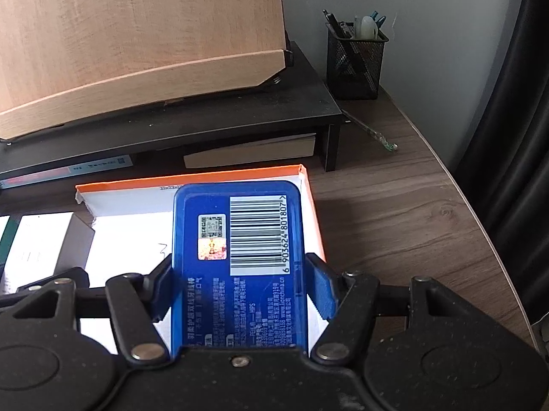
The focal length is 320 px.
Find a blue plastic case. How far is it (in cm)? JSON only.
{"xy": [237, 236], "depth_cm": 12.2}
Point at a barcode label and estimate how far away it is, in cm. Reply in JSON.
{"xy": [258, 219], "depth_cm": 12.4}
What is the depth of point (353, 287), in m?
0.083
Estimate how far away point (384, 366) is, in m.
0.048
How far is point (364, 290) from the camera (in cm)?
8.1
